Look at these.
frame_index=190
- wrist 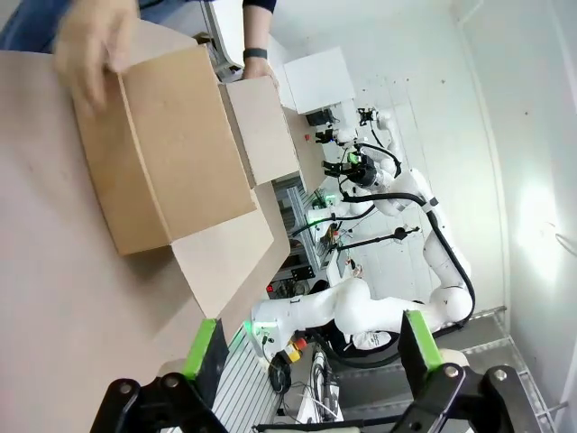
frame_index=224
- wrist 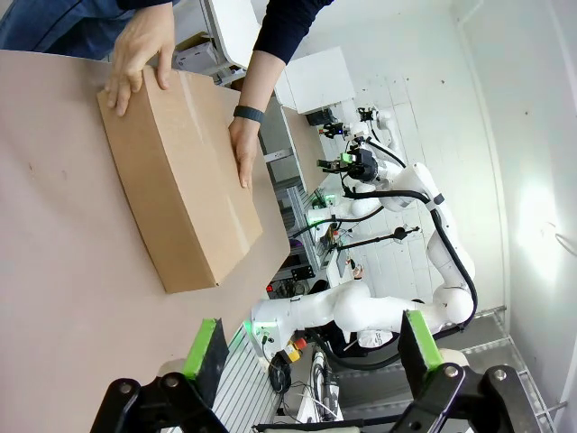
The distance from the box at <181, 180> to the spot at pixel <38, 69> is 28.2 centimeters.
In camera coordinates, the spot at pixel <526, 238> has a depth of 279.5 centimeters.
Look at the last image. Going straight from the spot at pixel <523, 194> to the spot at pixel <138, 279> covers 338.7 centimeters.
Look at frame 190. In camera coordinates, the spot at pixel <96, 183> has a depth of 40.5 centimeters.
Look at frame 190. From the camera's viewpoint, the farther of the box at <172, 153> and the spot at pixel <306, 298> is the spot at pixel <306, 298>.
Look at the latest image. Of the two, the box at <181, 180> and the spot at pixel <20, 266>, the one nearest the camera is the spot at pixel <20, 266>.
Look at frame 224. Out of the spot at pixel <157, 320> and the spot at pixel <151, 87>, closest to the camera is the spot at pixel <151, 87>.
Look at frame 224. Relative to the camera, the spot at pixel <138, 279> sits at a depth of 46.1 centimeters.
